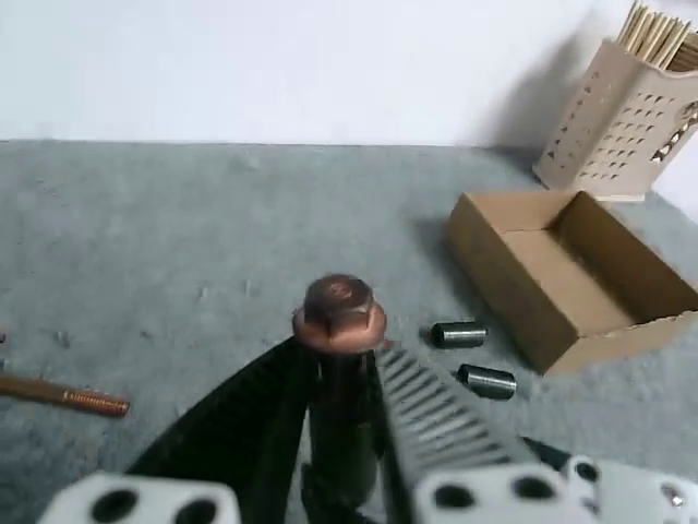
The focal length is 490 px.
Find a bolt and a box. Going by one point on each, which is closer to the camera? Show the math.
Bolt: pixel (339, 311), depth ~ 10.4 cm
Box: pixel (491, 255), depth ~ 38.2 cm
Compare the depths: 10.4 < 38.2
Closer to the camera: bolt
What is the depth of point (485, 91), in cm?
55.5
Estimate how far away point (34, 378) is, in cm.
25.5
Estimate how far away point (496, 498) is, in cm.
6.8
